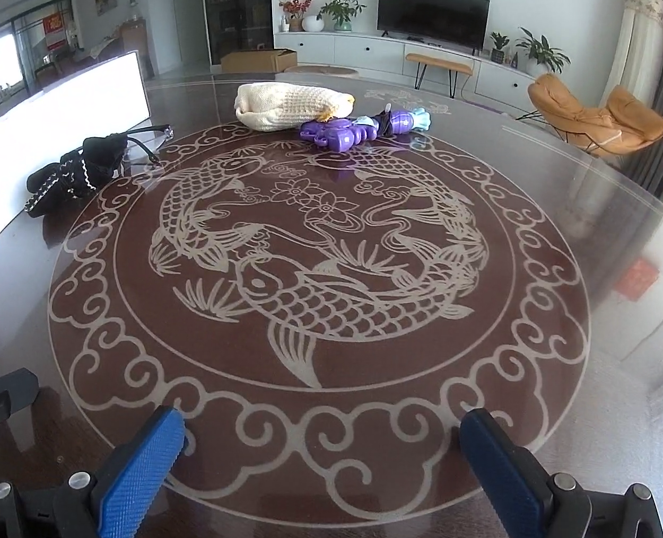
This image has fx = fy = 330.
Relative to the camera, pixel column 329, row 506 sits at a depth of 9 cm.
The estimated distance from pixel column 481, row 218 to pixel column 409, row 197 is 5 cm.
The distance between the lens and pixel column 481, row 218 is 20 cm.
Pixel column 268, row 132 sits 28 cm from the camera.
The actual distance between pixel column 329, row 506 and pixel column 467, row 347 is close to 9 cm.
